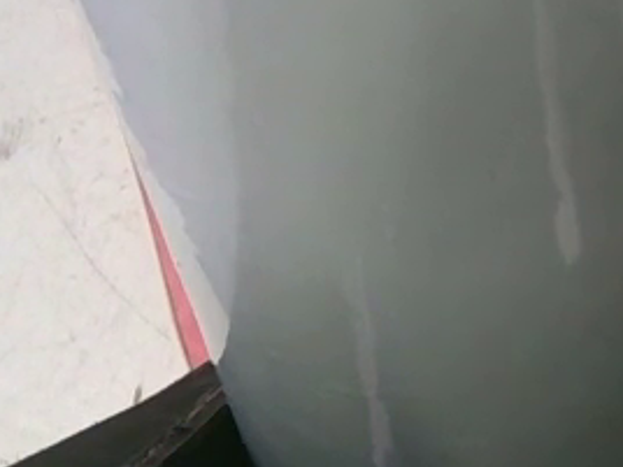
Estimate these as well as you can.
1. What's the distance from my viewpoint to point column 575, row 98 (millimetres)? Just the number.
68
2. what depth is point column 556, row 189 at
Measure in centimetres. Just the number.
7.2
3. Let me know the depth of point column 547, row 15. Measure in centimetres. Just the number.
6.5
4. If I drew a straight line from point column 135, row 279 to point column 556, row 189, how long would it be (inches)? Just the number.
14.0
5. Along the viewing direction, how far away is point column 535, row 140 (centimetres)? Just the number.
7.0
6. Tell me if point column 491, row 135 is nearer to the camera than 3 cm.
no
